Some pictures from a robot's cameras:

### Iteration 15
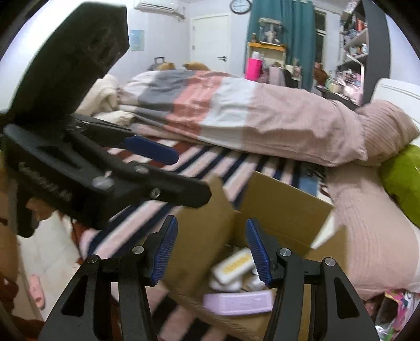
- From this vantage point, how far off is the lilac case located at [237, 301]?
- 19cm.
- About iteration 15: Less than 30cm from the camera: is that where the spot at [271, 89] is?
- No.
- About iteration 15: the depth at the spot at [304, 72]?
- 181cm.

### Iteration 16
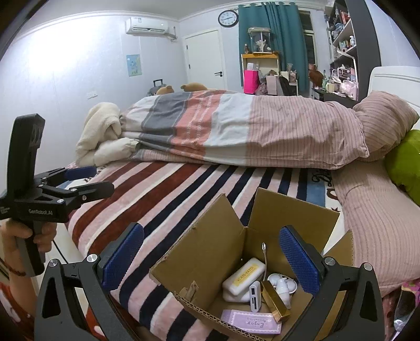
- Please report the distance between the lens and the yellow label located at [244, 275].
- 23cm.

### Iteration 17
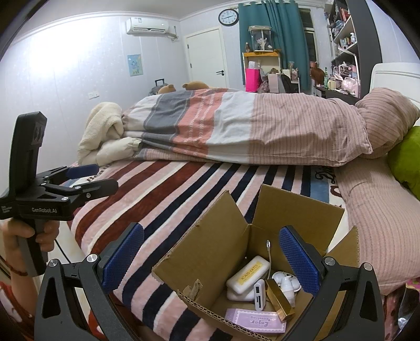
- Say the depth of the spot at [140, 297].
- 24cm.
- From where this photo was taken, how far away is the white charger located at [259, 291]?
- 20cm.
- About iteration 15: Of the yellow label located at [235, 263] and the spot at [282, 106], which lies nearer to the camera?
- The yellow label located at [235, 263].
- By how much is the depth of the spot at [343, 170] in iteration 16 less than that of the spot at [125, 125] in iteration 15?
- 24cm.
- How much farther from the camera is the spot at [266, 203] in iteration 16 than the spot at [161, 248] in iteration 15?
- 14cm.
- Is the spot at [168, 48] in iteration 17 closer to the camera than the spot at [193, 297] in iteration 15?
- No.
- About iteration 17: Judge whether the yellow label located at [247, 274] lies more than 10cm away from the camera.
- Yes.
